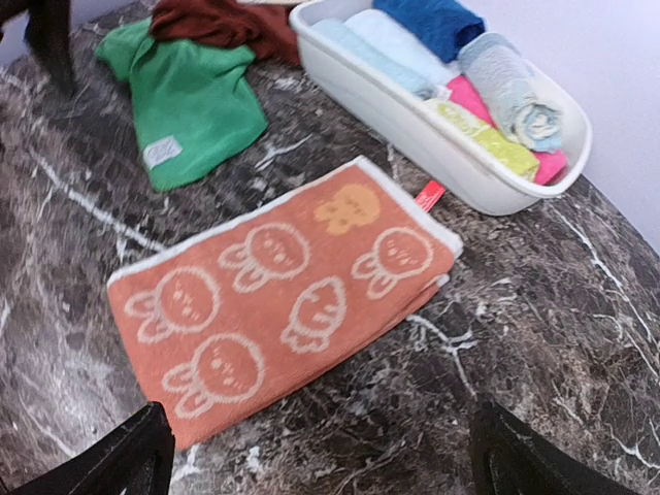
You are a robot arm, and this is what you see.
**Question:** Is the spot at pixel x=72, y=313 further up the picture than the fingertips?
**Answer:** Yes.

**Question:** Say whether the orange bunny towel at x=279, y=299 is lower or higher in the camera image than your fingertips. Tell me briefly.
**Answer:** In the camera image, the orange bunny towel at x=279, y=299 appears higher than the fingertips.

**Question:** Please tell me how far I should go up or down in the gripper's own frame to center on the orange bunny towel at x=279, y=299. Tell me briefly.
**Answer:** Move 4.9cm down.

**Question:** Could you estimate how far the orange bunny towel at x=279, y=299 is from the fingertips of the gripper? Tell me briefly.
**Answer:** 15.2cm from the fingertips.

